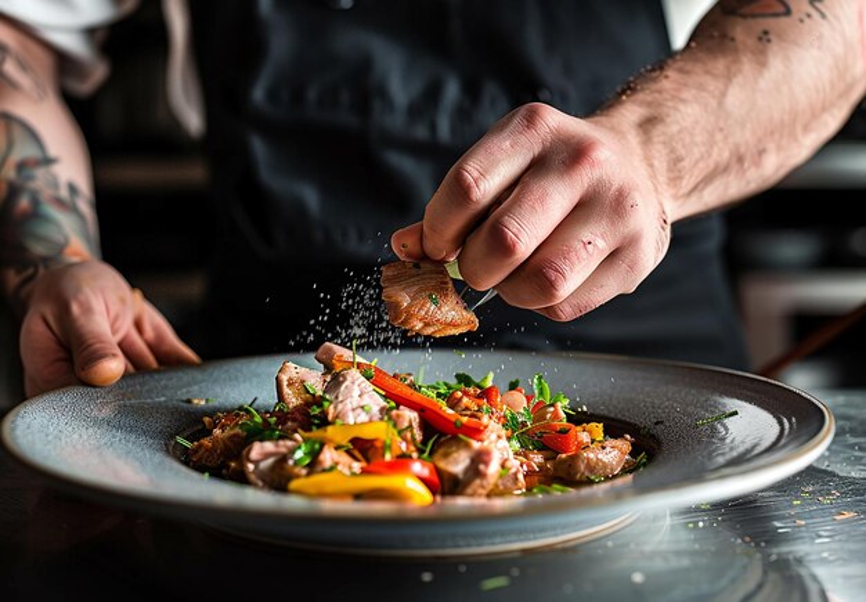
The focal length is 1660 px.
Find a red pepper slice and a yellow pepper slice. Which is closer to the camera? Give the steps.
Red pepper slice: pixel (418, 402), depth ≈ 62.4 cm
Yellow pepper slice: pixel (364, 486), depth ≈ 54.4 cm
Depths: 54.4 < 62.4
Closer: yellow pepper slice
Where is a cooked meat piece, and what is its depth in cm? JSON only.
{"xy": [425, 299], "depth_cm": 63.3}
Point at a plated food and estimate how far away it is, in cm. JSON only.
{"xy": [408, 435], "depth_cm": 60.4}
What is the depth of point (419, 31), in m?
0.89
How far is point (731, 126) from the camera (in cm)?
78.2
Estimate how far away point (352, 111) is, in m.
0.89
